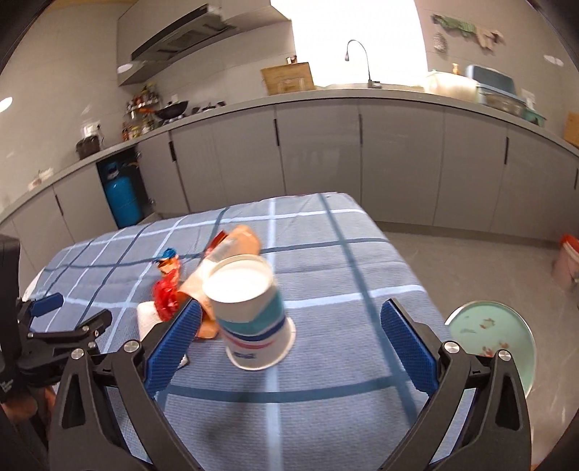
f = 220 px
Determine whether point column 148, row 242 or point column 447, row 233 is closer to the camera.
point column 148, row 242
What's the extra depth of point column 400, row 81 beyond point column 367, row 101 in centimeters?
26.1
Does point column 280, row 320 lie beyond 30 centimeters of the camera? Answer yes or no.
No.
